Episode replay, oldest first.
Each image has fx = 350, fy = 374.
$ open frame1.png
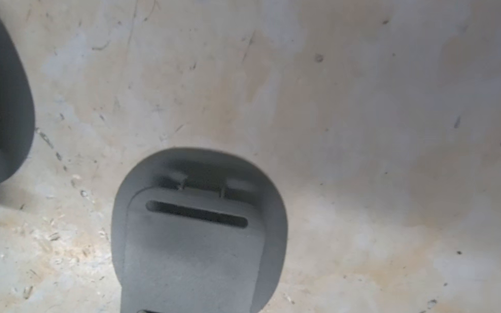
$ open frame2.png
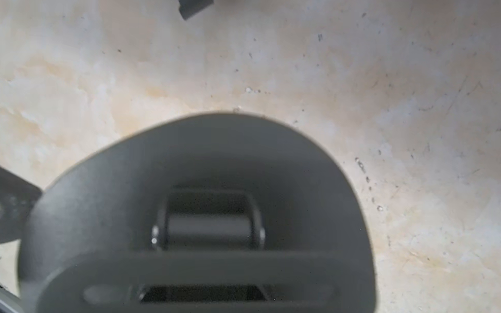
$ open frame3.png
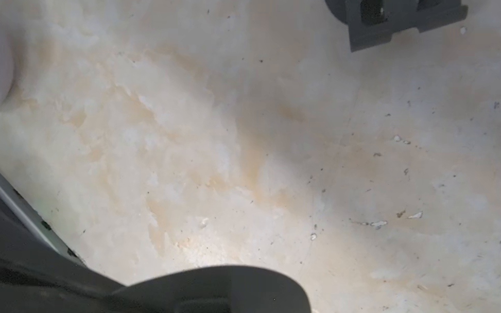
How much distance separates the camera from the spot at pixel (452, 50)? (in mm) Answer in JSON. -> {"result_mm": 239}
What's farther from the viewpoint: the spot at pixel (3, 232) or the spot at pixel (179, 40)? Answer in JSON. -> {"result": "spot at pixel (179, 40)"}
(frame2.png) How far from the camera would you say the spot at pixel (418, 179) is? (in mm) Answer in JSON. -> {"result_mm": 227}
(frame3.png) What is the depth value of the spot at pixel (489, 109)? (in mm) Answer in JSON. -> {"result_mm": 231}
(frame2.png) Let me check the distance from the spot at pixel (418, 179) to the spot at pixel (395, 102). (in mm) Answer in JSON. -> {"result_mm": 45}
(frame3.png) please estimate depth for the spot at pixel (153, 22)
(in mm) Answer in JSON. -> {"result_mm": 305}
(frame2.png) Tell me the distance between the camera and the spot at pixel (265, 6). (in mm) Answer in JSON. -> {"result_mm": 249}
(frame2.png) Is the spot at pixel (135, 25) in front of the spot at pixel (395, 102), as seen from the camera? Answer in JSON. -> {"result": false}
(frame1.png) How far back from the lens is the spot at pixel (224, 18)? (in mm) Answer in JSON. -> {"result_mm": 145}
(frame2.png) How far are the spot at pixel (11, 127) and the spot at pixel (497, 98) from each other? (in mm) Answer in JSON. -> {"result_mm": 357}
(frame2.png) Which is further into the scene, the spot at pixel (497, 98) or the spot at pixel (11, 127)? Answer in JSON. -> {"result": "spot at pixel (11, 127)"}
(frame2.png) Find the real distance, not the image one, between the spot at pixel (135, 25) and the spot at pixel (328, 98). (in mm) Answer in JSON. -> {"result_mm": 150}
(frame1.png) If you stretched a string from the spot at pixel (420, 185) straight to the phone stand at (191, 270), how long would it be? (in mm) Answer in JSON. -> {"result_mm": 101}
